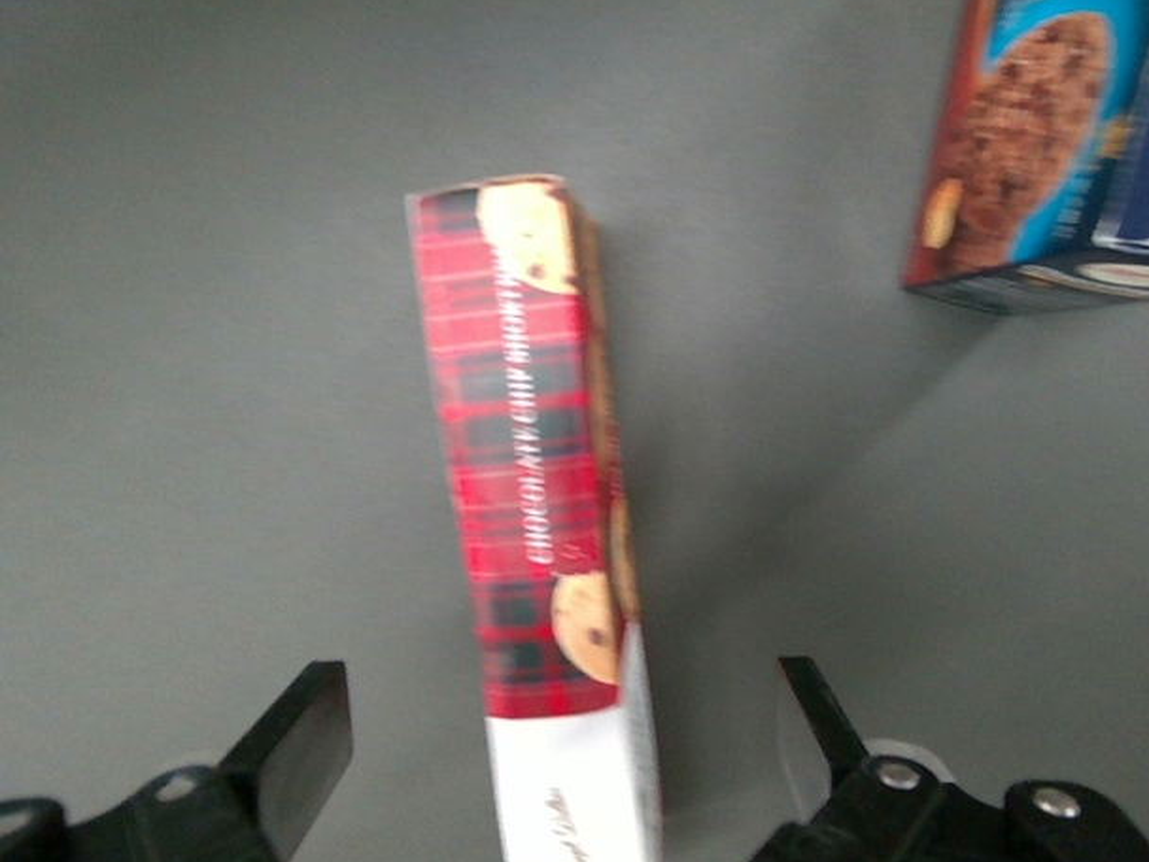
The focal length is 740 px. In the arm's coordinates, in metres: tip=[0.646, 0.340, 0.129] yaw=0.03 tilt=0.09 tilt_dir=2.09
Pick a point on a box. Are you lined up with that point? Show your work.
Box: pixel (505, 246)
Where the gripper would land: (570, 608)
Offset right in the picture ≈ -0.014 m
Offset up in the picture ≈ 0.096 m
Picture right, in the arm's axes = (cos(yaw), sin(yaw)) = (cos(0.03), sin(0.03)) = (1.000, 0.030)
Picture up, in the arm's axes = (-sin(yaw), cos(yaw)) = (-0.030, 1.000)
Move = offset right × picture right + offset up × picture up = -0.014 × (1.000, 0.030) + 0.096 × (-0.030, 1.000) = (-0.017, 0.096) m
New position = tip + move = (0.646, 0.340) + (-0.017, 0.096) = (0.629, 0.436) m
Length of the move = √((-0.017)² + 0.096²) = 0.097 m
Lined up (within 0.02 m)? 0.097 ≥ 0.02, so no
